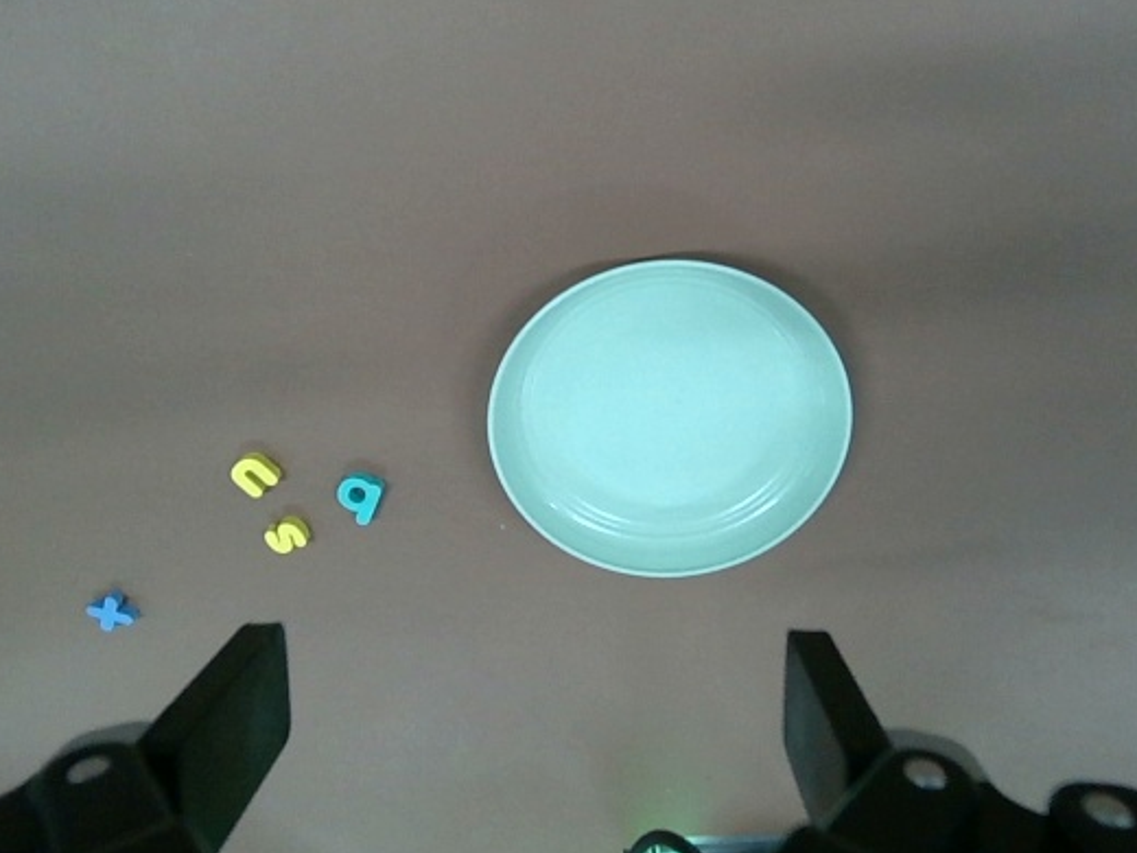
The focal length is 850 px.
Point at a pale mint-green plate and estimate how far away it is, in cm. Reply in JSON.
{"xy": [670, 407], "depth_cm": 48.0}
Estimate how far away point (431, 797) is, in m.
0.631
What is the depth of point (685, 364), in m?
0.469
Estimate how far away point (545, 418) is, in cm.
48.2
